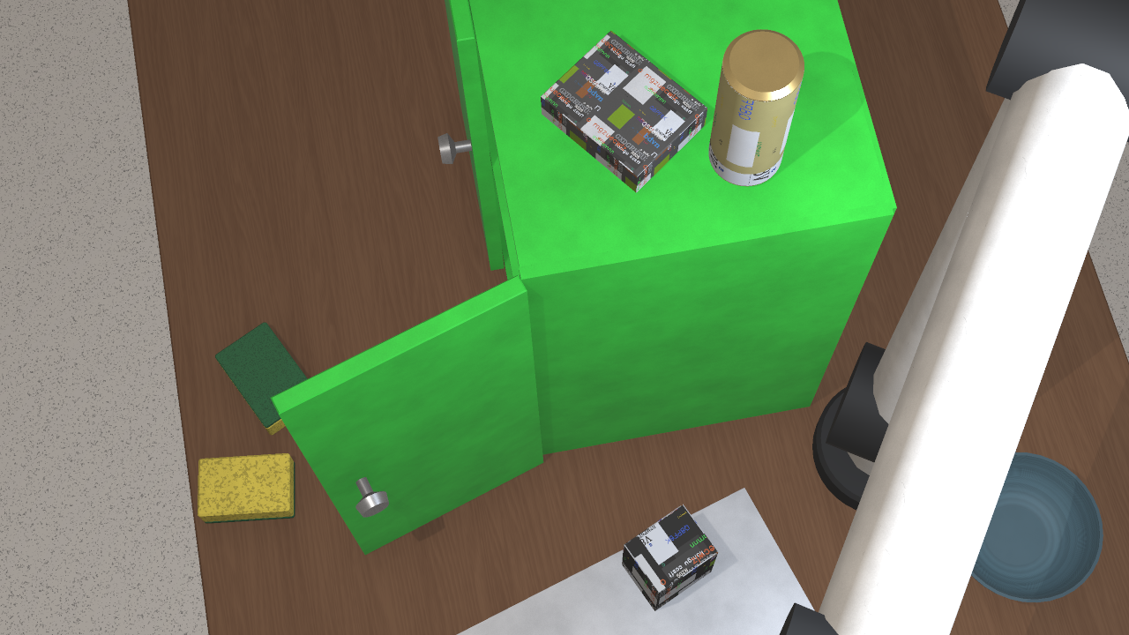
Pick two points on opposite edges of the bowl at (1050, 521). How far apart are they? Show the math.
Physical size ≈ 13.1 cm
Edges: (1022, 600), (1069, 470)
Size in pixels = √((1069 - 1022)² + (600 - 470)²) = 138 px
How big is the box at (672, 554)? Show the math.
Physical size ≈ 7.9 cm
Edges: (634, 581), (703, 533)
Size in pixels = √((703 - 634)² + (581 - 533)²) = 84 px
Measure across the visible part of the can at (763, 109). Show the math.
Physical size ≈ 5.1 cm
Edges: (716, 100), (792, 115)
Size in pixels = √((792 - 716)² + (115 - 100)²) = 77 px
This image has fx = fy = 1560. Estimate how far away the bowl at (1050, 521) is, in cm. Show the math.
Depth = focal length × physical size / size in pixels = 1560 × 13.1 / 138 = 148.1 cm
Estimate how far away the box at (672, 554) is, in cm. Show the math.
Depth = focal length × physical size / size in pixels = 1560 × 7.9 / 84 = 146.7 cm
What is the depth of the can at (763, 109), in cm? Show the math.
Depth = focal length × physical size / size in pixels = 1560 × 5.1 / 77 = 103.3 cm
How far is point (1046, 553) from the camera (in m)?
1.478
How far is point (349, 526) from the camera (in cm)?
138.0
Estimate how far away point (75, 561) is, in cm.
220.2
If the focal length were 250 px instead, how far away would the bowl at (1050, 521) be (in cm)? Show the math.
Depth = focal length × physical size / size in pixels = 250 × 13.1 / 138 = 23.7 cm
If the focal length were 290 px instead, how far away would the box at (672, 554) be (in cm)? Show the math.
Depth = focal length × physical size / size in pixels = 290 × 7.9 / 84 = 27.3 cm
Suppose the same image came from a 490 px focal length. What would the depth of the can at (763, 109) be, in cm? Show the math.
Depth = focal length × physical size / size in pixels = 490 × 5.1 / 77 = 32.5 cm
